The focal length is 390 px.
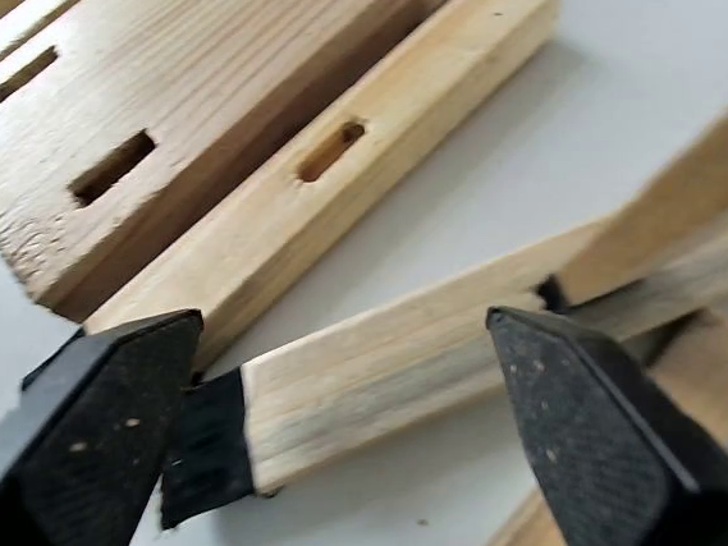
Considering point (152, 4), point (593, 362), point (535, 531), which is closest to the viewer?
point (593, 362)

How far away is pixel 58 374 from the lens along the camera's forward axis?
0.061 meters

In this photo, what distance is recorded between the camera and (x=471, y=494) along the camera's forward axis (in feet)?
0.347

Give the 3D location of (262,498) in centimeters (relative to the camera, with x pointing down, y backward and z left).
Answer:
(6.7, -11.2, 3.0)

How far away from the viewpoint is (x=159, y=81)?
160 mm

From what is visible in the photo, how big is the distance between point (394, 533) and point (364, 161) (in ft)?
0.378

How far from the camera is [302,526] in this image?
0.107 metres

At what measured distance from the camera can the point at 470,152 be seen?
15.3cm

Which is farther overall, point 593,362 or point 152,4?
point 152,4

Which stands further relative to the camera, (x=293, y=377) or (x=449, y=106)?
(x=449, y=106)

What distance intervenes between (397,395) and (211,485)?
0.198 feet

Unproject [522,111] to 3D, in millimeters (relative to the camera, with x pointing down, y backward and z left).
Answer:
(-63, -158, -62)

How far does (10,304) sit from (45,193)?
51 millimetres

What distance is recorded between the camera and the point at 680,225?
76 mm

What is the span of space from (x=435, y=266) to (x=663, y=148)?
9.2 centimetres

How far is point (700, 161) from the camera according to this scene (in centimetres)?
6.8

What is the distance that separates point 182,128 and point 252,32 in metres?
0.052

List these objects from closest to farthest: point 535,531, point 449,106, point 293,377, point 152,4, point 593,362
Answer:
point 593,362 → point 535,531 → point 293,377 → point 449,106 → point 152,4

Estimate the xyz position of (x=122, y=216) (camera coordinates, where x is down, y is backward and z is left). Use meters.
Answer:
(-0.019, -0.134, 0.083)

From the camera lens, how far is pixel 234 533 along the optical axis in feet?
0.357

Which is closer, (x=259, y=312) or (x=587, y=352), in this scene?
(x=587, y=352)

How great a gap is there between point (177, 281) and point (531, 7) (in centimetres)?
16.2

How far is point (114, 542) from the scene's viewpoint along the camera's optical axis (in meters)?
0.060
